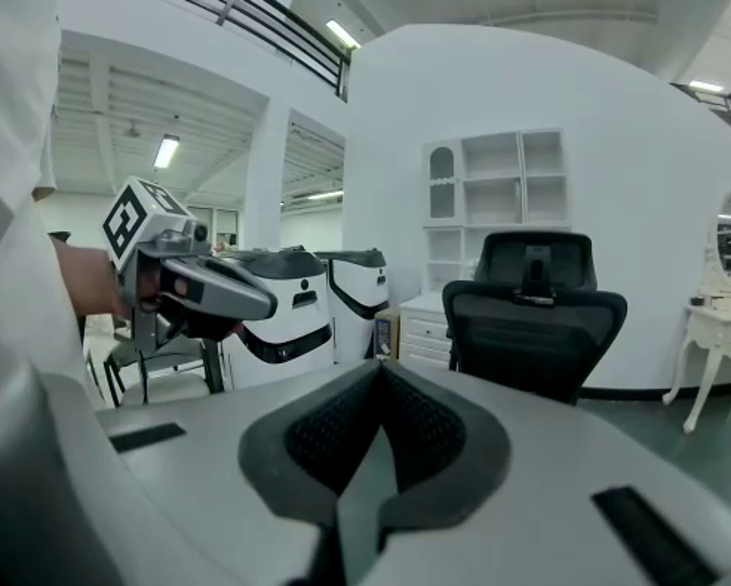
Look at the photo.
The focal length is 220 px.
Can you see a chair?
Answer: Yes
the depth at the spot at pixel column 472, row 165? Reply in plain English.
Answer: Roughly 51.9 in from the viewpoint.
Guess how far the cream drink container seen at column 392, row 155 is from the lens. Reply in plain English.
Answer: This image doesn't seem to have a cream drink container in it.
